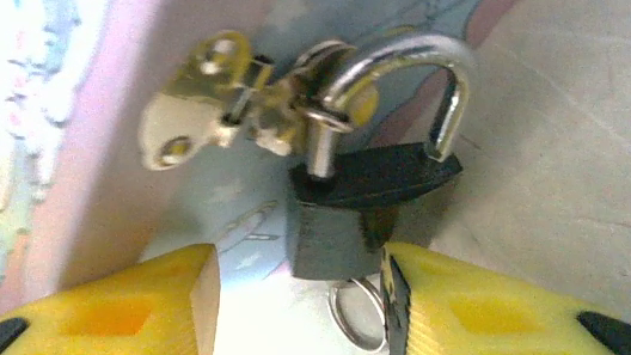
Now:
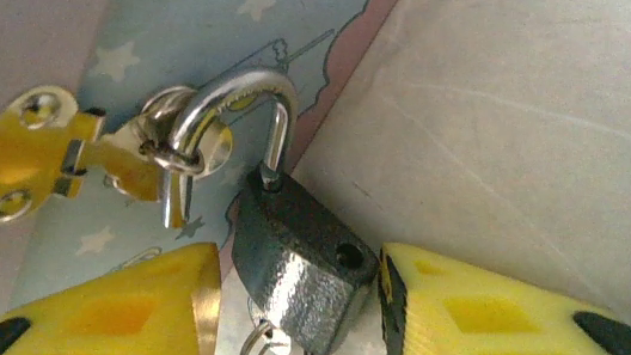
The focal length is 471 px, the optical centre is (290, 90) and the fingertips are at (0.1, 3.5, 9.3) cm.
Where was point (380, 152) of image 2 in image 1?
[496, 104]
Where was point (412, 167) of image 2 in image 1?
[532, 118]
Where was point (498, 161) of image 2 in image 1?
out of view
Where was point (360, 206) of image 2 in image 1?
[467, 159]
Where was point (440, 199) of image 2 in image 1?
[560, 149]
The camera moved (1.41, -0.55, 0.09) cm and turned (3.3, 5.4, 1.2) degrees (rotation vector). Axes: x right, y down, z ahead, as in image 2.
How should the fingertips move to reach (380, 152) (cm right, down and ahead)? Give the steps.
In image 1: (496, 104)
Lens distortion: small
Corrected for the turn = (496, 104) rotated by (-3.3, -5.4, -1.2) degrees = (446, 127)
Shift in x = 446 - 380 = 66 px
Pixels from centre = 446 - 290 = 156 px
Depth = (focal length * move right - pixels from centre * move ahead) / shift = (471 * 1.41 - 156 * 0.09) / 66 = (664.11 - 14.04) / 66 = 650.07 / 66 = 9.8 cm
Right of the camera = (x - centre x) * depth / focal length = (380 - 290) * 9.8 / 471 = 1.9 cm
Down from the camera = (y - centre y) * depth / focal length = (152 - 90) * 9.8 / 471 = 1.3 cm
From the fingertips = (right, down, depth) - fingertips = (1.9, 1.3, 9.8) - (0.1, 3.5, 9.3) = (1.8, -2.2, 0.5) cm
If I closed now, would that point be between the fingertips? maybe
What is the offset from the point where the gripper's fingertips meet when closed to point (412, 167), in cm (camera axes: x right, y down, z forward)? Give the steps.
In image 1: (532, 118)
Lens distortion: small
Corrected for the turn = (532, 118) rotated by (-3.3, -5.4, -1.2) degrees = (480, 139)
Shift in x = 480 - 412 = 68 px
Pixels from centre = 480 - 290 = 190 px
Depth = (focal length * move right - pixels from centre * move ahead) / shift = (471 * 1.41 - 190 * 0.09) / 68 = (664.11 - 17.1) / 68 = 647.01 / 68 = 9.5 cm
Right of the camera = (x - centre x) * depth / focal length = (412 - 290) * 9.5 / 471 = 2.5 cm
Down from the camera = (y - centre y) * depth / focal length = (167 - 90) * 9.5 / 471 = 1.6 cm
From the fingertips = (right, down, depth) - fingertips = (2.5, 1.6, 9.5) - (0.1, 3.5, 9.3) = (2.4, -1.9, 0.2) cm
If I closed now, would that point be between the fingertips? maybe
